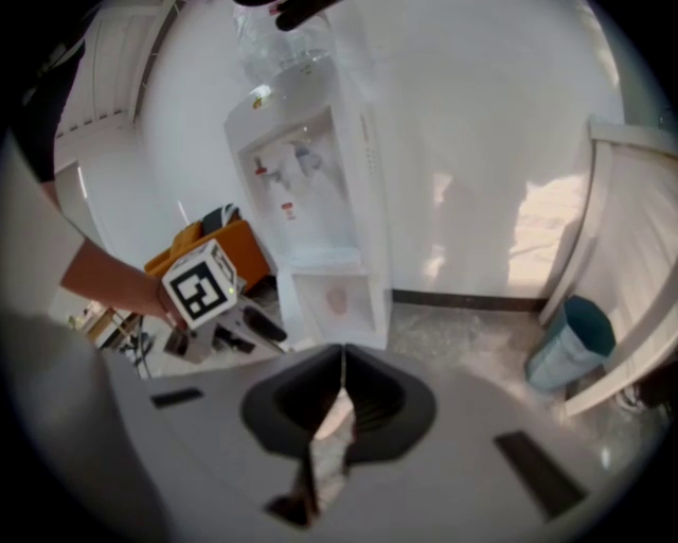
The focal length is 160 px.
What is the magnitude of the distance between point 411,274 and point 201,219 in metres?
1.565

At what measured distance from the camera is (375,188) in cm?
37.5

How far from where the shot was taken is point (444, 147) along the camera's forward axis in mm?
355

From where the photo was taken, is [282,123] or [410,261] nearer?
[282,123]

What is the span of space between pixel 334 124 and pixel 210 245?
26.2cm

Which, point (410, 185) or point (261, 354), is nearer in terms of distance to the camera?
point (261, 354)

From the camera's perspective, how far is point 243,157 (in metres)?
0.294

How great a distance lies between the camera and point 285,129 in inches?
9.65

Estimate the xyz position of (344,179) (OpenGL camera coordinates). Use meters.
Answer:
(0.003, 0.170, -0.287)

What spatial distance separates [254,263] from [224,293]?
918 mm

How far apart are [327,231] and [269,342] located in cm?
26.1

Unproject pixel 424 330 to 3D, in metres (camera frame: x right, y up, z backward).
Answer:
(0.344, -0.269, -0.612)

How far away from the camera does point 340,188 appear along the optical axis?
0.300 meters

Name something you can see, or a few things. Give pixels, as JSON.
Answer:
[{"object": "water dispenser", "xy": [314, 170]}]

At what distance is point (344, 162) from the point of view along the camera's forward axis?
0.247 m

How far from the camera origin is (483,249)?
467 millimetres

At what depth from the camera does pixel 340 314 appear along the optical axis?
686 millimetres
